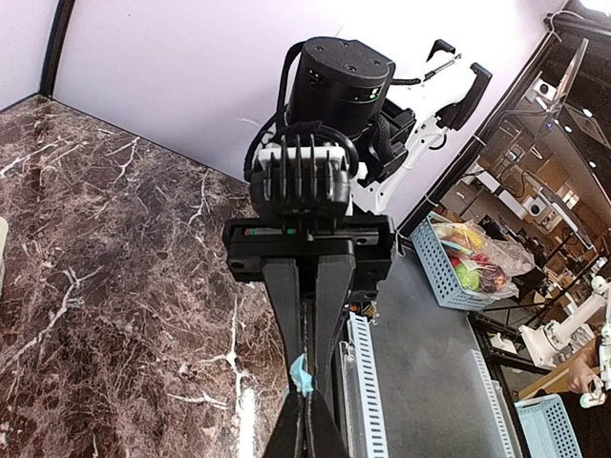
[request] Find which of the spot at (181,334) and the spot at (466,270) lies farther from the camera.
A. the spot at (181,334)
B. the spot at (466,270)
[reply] B
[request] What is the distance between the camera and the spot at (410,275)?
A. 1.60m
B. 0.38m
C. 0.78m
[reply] C
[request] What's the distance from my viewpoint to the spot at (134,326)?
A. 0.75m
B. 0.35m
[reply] B
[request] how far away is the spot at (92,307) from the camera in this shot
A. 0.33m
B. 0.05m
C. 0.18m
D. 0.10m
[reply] A
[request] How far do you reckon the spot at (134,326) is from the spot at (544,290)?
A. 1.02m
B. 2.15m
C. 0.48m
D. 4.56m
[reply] D
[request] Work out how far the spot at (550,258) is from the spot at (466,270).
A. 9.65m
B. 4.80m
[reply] B
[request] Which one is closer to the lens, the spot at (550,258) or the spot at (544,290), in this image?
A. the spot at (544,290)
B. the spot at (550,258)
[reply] A
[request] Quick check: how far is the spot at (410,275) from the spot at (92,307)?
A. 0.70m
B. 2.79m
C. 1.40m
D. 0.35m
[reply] A
